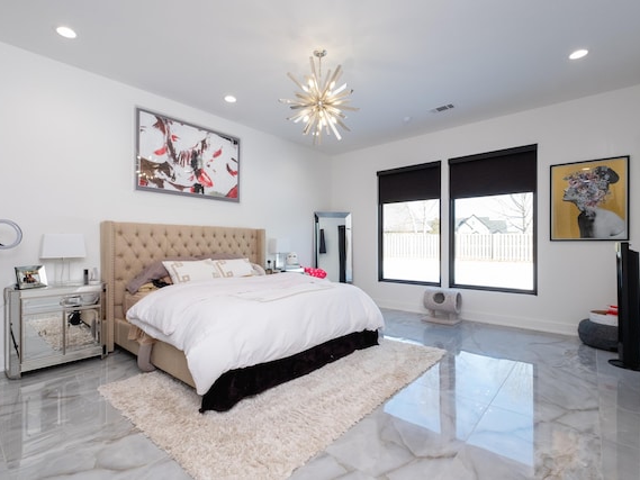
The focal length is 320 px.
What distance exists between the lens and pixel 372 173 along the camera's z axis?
20.3 feet

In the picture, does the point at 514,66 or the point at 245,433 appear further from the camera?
the point at 514,66

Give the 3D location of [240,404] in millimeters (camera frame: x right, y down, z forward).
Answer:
(-587, 1198, 2350)

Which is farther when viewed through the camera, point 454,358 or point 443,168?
point 443,168

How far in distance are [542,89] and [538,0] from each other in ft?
5.82

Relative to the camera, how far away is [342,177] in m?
6.64

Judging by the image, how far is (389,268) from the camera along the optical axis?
20.3 ft

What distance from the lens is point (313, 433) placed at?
78.7 inches

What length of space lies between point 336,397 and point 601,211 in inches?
157

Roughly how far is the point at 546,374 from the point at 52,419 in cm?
392

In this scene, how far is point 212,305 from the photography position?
2.46 meters

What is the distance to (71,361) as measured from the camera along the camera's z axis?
305 centimetres

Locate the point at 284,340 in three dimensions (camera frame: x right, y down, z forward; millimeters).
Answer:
(-290, 792, 2562)

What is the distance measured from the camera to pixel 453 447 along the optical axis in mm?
1909

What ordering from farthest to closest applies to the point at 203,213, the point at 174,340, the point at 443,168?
the point at 443,168 → the point at 203,213 → the point at 174,340

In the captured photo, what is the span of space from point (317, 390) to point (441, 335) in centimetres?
230

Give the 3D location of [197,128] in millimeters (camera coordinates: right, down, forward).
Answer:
(-1687, -1526, 4393)

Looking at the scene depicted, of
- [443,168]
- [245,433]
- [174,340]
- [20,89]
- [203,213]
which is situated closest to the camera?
[245,433]

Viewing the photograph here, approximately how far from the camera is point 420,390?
264 cm

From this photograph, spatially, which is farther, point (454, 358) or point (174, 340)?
point (454, 358)

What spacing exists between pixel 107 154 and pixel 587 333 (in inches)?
228

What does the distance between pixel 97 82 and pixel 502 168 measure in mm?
5367

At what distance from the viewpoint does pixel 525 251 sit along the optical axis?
4.77 metres
